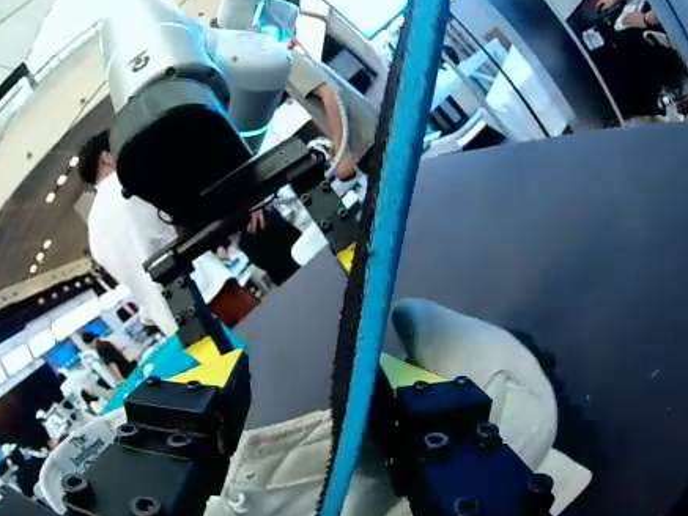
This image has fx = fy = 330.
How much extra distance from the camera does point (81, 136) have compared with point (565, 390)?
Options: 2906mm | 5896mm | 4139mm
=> 4139mm
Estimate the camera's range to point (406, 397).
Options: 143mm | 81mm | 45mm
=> 81mm
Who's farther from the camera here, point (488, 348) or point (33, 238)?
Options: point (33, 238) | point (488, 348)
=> point (33, 238)
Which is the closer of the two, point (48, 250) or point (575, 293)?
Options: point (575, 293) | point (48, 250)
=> point (575, 293)
